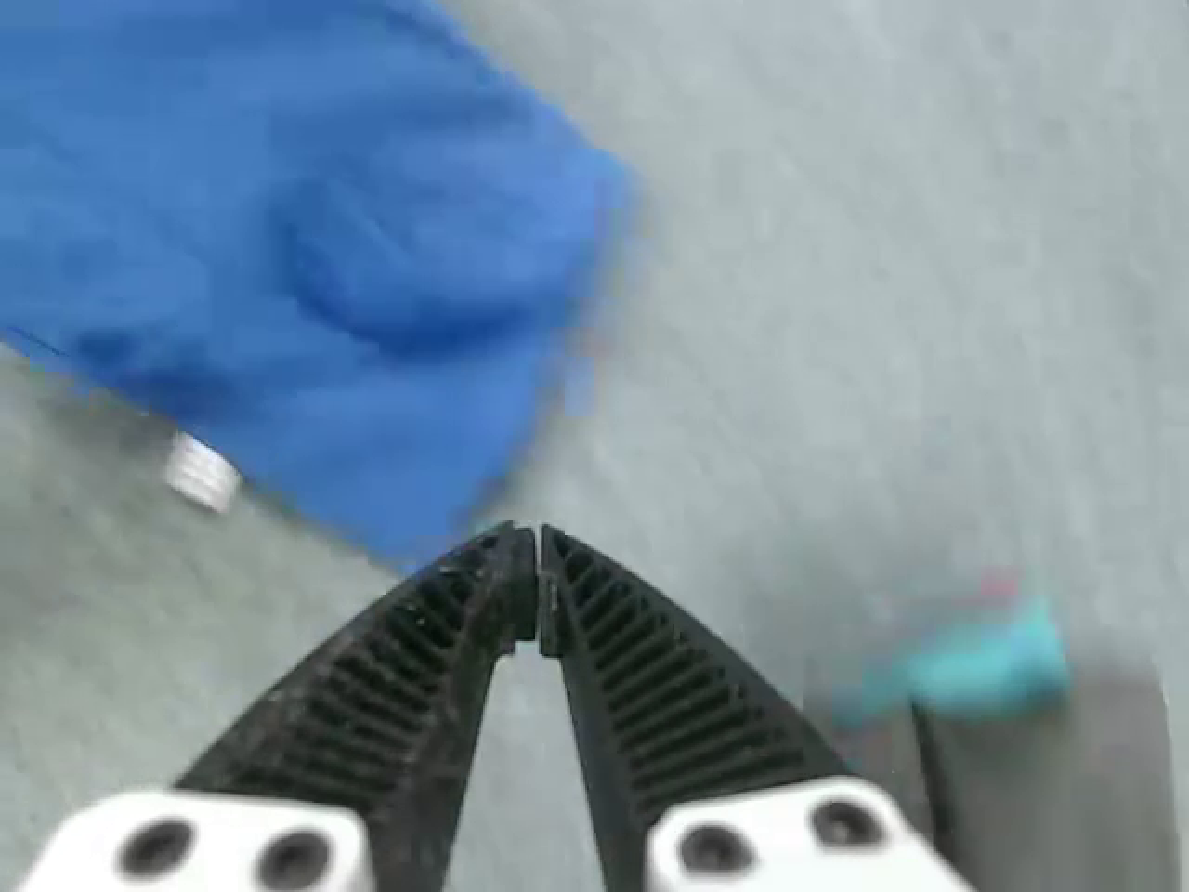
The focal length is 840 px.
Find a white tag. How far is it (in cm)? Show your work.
Pixel: (195, 471)
Edges: (169, 456), (235, 495)
Apparent size = √((235 - 169)² + (495 - 456)²) = 77 px
Actual size ≈ 2.1 cm
Depth = focal length · actual size / apparent size = 840 · 2.1 / 77 = 22.9 cm
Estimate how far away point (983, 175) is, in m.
0.291
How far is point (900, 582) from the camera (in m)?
0.297
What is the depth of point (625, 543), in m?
0.276
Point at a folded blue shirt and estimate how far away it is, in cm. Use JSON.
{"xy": [318, 261], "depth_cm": 25.0}
